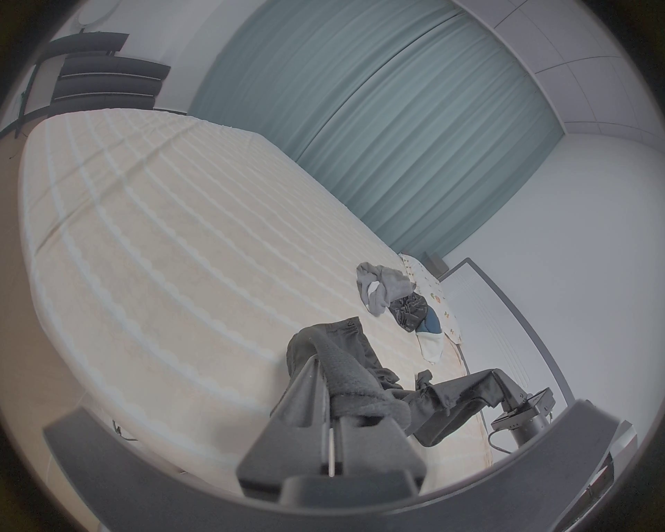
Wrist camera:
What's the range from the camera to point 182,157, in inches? Close to 14.5 in.
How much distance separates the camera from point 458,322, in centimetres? Somewhere near 103.8 cm.
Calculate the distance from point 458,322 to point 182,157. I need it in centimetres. About 162.1 cm.
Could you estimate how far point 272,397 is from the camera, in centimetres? 20.7 cm.
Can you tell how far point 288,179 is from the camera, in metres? The camera is 0.832 m from point 288,179.
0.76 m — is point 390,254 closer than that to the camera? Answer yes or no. no
